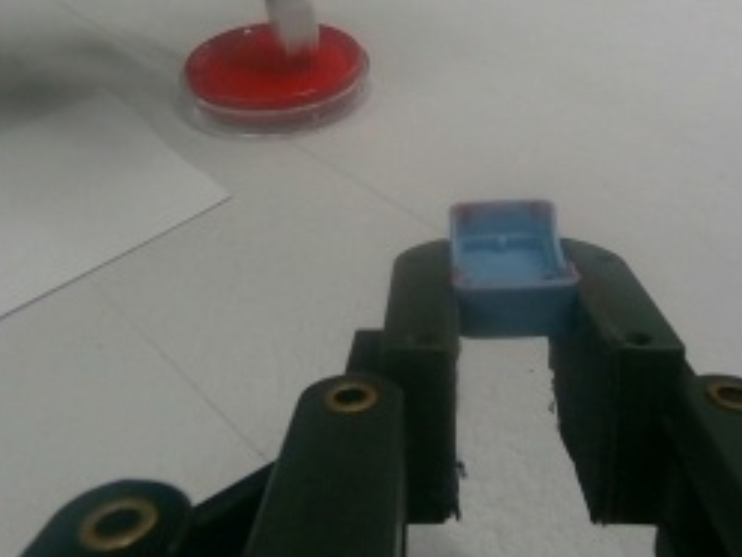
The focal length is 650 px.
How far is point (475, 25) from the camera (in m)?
0.342
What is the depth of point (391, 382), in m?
0.075
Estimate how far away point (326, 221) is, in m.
0.223
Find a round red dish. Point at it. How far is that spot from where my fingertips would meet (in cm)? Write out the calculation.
Where the fingertips would meet: pixel (497, 296), depth ≈ 11.2 cm
Round red dish: pixel (263, 87), depth ≈ 26.5 cm
Ahead = object depth - fingertip depth = 26.5 - 11.2 = 15.3 cm
Right of the fingertips ≈ -8.3 cm
Down from the fingertips ≈ -7.6 cm
Total distance = √(ahead² + right² + down²) = √(15.3² + (-8.3)² + (-7.6)²) = 19.0 cm
